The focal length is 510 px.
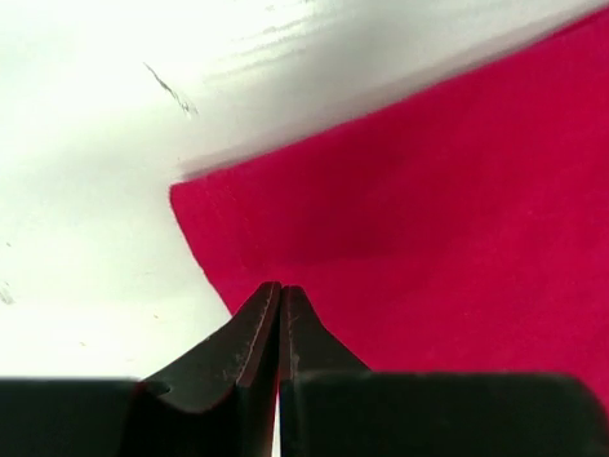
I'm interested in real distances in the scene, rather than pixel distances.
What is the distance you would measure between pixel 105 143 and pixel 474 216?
0.112 metres

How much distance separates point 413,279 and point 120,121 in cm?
10.1

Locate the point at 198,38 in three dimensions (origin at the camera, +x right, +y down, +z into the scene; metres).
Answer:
(-0.029, -0.051, 0.135)

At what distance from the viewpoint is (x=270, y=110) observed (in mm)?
142

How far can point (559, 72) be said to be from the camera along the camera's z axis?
0.128 m

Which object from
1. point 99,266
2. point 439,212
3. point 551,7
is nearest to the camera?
point 551,7

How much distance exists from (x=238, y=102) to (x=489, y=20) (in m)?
0.069

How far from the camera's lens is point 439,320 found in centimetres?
16.6

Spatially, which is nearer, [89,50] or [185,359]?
[185,359]

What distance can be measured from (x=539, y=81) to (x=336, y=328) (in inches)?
3.86

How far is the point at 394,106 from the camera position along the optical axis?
138 mm

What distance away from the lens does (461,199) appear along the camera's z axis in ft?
0.480

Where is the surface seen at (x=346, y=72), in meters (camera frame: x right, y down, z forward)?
(0.011, -0.042, 0.135)

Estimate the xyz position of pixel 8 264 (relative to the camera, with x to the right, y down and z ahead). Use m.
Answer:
(-0.106, 0.013, 0.178)

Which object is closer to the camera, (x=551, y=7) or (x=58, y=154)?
(x=551, y=7)

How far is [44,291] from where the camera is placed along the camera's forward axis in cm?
18.3

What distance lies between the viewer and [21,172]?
0.526ft

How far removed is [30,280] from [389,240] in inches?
5.08

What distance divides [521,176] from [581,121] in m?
0.020

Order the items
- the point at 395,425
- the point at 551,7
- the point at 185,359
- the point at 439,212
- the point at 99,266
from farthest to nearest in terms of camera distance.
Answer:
the point at 99,266 > the point at 439,212 > the point at 551,7 > the point at 185,359 > the point at 395,425

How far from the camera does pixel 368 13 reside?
128 mm

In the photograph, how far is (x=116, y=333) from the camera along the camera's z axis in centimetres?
18.8
